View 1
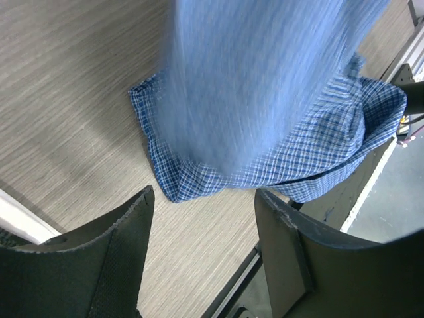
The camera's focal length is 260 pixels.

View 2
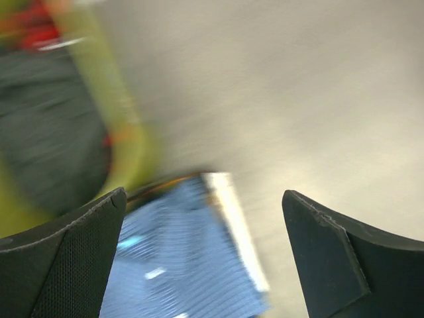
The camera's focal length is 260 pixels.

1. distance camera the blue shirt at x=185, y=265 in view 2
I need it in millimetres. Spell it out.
three hundred seventy-three millimetres
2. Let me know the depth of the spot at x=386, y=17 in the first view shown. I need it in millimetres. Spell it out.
five hundred thirty-three millimetres
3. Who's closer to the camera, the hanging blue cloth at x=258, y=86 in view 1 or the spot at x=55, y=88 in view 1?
the hanging blue cloth at x=258, y=86 in view 1
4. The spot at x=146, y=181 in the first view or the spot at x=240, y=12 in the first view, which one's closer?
the spot at x=240, y=12 in the first view
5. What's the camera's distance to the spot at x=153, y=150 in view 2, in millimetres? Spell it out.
four hundred fifty-five millimetres
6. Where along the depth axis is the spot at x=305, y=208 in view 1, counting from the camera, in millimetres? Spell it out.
four hundred twelve millimetres
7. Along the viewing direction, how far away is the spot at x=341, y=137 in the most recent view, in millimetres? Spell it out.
four hundred twenty-three millimetres
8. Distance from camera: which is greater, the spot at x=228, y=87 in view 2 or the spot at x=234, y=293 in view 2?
the spot at x=228, y=87 in view 2
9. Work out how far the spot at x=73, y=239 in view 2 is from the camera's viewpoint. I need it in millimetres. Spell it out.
eighty-eight millimetres
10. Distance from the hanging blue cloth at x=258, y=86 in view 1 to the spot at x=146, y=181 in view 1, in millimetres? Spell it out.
one hundred eighty-one millimetres
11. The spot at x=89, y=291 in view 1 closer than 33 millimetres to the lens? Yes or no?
no
